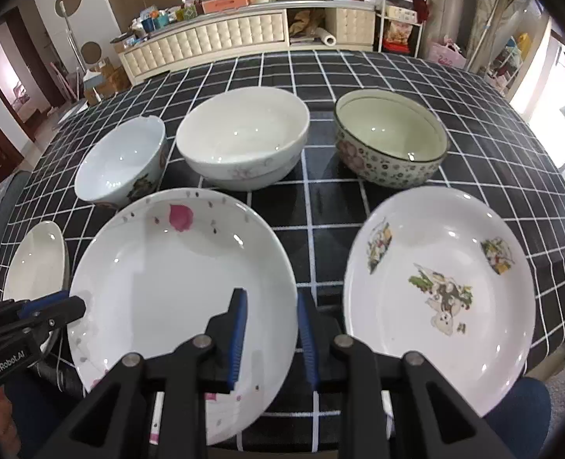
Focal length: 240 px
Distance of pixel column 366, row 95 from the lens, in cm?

18.8 cm.

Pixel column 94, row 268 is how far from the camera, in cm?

14.8 cm.

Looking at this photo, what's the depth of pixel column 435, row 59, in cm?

101.8 cm.

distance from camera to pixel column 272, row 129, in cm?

20.9 cm.

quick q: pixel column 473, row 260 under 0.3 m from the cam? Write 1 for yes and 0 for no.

1

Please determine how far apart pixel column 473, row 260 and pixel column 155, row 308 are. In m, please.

0.253 m.

